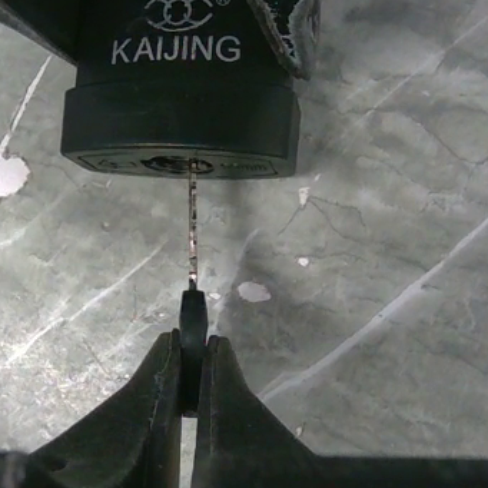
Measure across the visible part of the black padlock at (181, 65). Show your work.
Real size ≈ 5.0 cm
Edges: (78, 61), (285, 71)
Size in the image = √((285 - 78)² + (71 - 61)²) = 207 px
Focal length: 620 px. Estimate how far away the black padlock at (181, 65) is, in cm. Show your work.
Depth = focal length × real size / size in the image = 620 × 5.0 / 207 = 15.0 cm
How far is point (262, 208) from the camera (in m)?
0.166
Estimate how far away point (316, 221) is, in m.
0.163
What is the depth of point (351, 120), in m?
0.162
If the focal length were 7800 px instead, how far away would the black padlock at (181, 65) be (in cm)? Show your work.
Depth = focal length × real size / size in the image = 7800 × 5.0 / 207 = 188.4 cm
